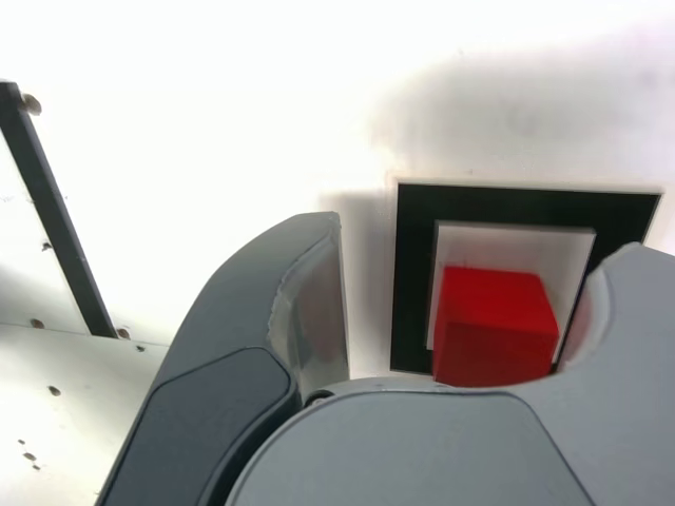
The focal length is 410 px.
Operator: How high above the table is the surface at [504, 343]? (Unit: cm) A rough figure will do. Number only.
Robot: 4
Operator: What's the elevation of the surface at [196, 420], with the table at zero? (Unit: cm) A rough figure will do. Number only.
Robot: 13
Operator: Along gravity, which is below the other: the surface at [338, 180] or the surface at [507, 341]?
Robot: surface at [338, 180]
